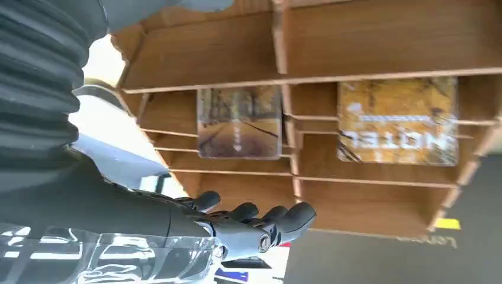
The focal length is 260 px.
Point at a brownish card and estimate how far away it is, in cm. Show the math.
Location: (238, 120)
Edges: (196, 122), (282, 122)
Size in pixels = 282 - 196 = 86 px
Real size ≈ 5.7 cm
Distance from the camera = focal length * real size / size in pixels = 260 * 5.7 / 86 = 17.2 cm
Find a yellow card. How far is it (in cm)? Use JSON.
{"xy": [397, 120], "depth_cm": 13.4}
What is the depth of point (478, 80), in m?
0.137
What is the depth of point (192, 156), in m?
0.213
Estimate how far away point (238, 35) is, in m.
0.154
